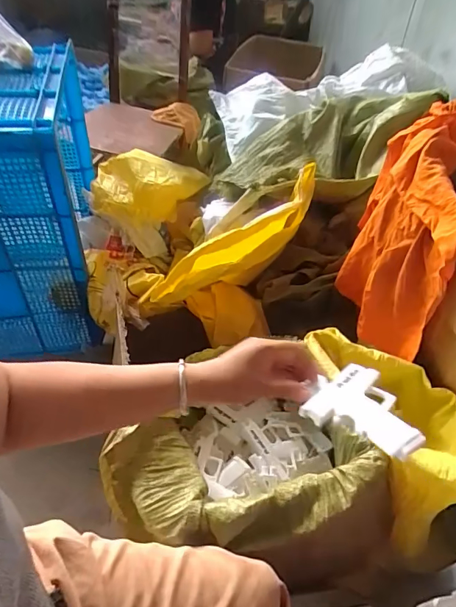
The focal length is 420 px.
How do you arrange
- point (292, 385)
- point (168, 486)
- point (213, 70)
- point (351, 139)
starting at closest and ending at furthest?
point (292, 385) → point (168, 486) → point (351, 139) → point (213, 70)

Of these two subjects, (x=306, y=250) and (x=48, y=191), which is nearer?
(x=48, y=191)

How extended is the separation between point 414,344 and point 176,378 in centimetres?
64.5

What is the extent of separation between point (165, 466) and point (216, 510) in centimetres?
10.3

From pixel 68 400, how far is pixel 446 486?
580 mm

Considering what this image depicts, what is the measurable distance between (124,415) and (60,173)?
64.0cm

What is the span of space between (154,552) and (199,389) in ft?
0.889

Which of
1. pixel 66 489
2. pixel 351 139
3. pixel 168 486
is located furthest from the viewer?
pixel 351 139

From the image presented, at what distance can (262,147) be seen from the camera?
48.94 inches

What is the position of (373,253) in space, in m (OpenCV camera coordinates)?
(0.320, -0.109, 0.927)

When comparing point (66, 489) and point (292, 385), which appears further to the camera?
point (66, 489)

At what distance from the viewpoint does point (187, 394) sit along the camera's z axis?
44.9 cm

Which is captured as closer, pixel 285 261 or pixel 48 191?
pixel 48 191

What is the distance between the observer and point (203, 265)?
0.985 m

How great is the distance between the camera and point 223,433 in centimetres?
90.5

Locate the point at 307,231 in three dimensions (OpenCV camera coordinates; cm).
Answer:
(22.4, -20.6, 119.8)

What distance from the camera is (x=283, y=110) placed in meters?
1.311

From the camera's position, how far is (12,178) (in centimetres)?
88.3

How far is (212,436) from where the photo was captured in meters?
0.872

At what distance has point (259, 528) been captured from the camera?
63.8cm

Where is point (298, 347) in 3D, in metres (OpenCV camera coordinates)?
(0.076, 0.048, 0.460)

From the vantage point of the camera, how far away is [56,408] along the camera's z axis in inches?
16.60

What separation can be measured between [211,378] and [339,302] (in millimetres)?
711
